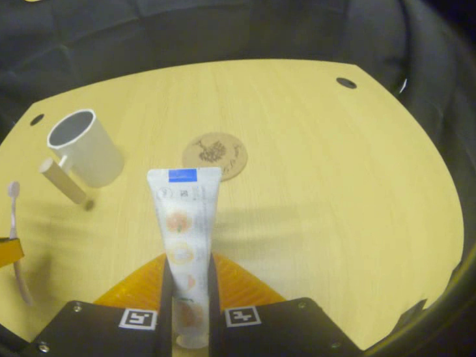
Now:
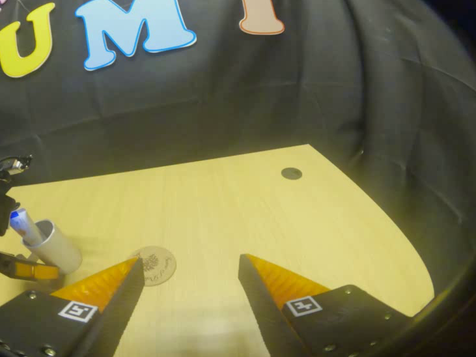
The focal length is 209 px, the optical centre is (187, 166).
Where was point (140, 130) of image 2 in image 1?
[184, 29]
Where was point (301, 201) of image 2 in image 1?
[359, 110]
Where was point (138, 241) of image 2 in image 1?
[198, 130]
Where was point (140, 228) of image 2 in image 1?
[197, 118]
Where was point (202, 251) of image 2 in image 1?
[274, 140]
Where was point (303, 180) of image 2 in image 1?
[359, 91]
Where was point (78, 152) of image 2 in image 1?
[111, 56]
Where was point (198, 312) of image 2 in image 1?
[281, 207]
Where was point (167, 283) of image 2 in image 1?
[240, 177]
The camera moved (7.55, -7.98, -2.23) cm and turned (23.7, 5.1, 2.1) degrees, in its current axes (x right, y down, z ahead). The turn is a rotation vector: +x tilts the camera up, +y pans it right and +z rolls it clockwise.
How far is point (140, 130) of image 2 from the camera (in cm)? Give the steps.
Match in image 1: (184, 29)
Lens distortion: too large to triangulate
Depth ≈ 61.6 cm
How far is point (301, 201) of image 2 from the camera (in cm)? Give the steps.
Match in image 1: (359, 110)
Lens distortion: too large to triangulate
Depth ≈ 37.2 cm
